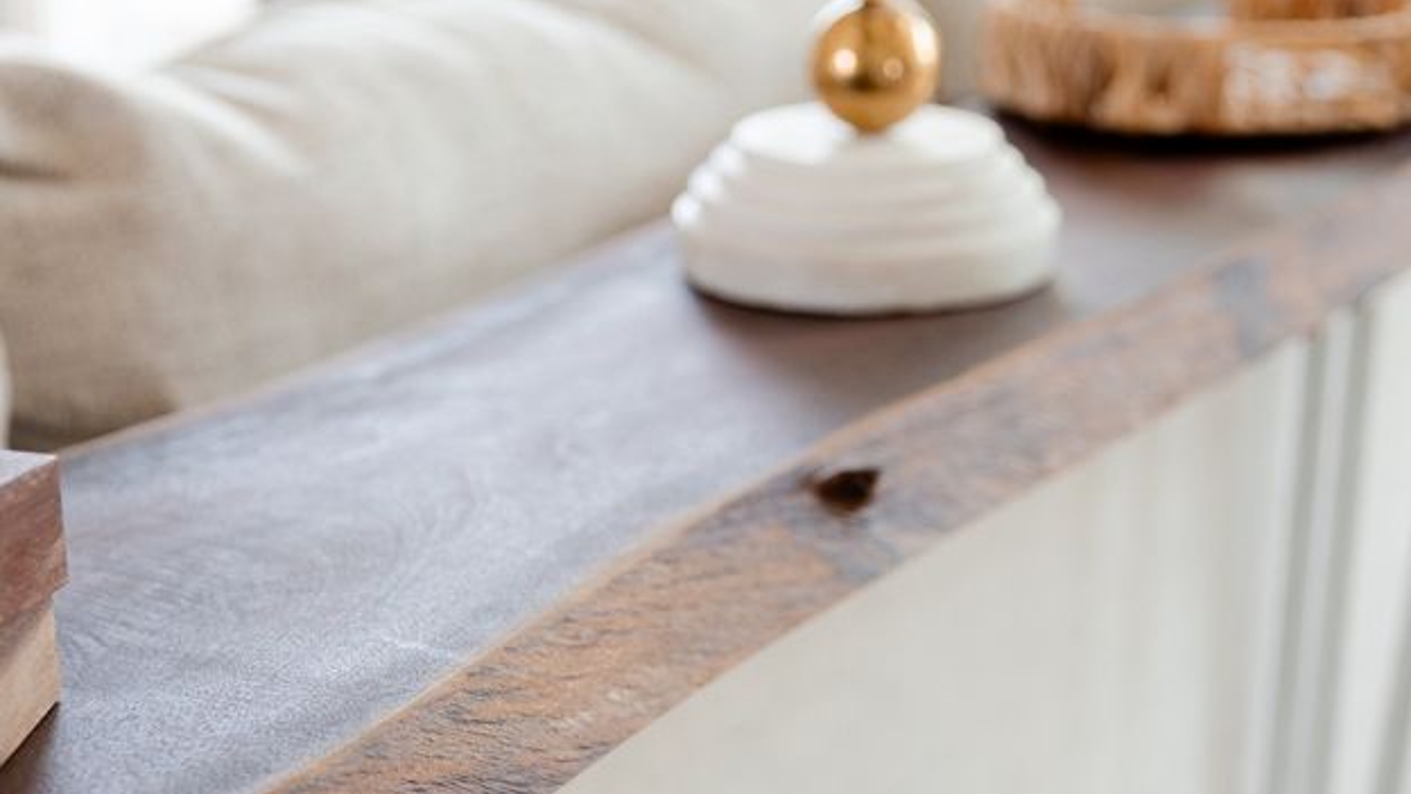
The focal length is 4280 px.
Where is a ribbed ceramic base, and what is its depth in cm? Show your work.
Position in the image: (869, 218)
Edge pixels: (674, 213), (1059, 218)
Span in pixels = sqrt((1059 - 674)^2 + (218 - 213)^2) = 385 px
Actual span ≈ 15.9 cm
Distance = focal length * actual span / span in pixels = 4280 * 15.9 / 385 = 176.8 cm
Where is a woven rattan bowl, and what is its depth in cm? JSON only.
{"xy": [1228, 46], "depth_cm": 202.9}
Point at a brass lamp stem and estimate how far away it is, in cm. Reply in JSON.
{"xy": [864, 26], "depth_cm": 177.6}
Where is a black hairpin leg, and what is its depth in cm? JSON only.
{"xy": [1396, 727], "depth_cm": 259.2}
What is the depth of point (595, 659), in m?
1.472
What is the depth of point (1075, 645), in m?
2.179
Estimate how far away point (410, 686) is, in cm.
141.0
